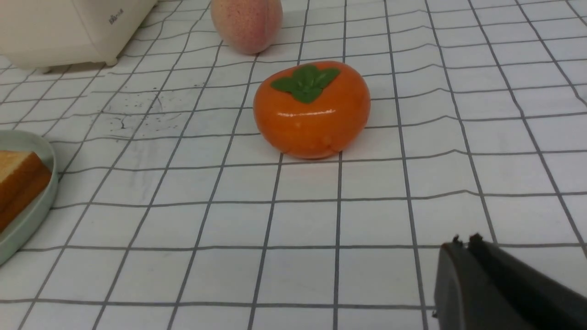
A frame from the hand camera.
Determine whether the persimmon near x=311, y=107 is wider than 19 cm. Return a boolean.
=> False
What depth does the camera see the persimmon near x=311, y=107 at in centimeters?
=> 28.4
